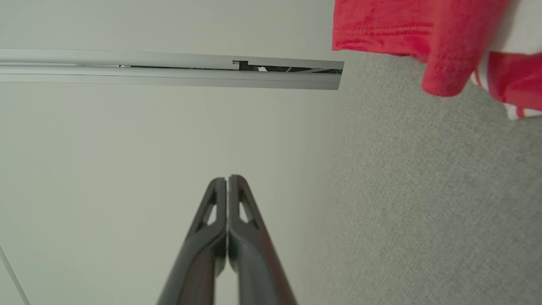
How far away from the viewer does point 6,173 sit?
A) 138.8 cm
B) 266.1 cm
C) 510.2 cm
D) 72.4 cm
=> D) 72.4 cm
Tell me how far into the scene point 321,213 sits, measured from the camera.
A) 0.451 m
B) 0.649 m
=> A) 0.451 m
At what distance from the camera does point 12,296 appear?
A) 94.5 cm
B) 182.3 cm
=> A) 94.5 cm
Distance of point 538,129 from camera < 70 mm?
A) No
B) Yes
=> A) No
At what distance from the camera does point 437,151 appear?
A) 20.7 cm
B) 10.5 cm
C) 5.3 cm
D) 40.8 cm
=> A) 20.7 cm
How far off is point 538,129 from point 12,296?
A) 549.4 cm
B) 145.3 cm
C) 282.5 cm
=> B) 145.3 cm
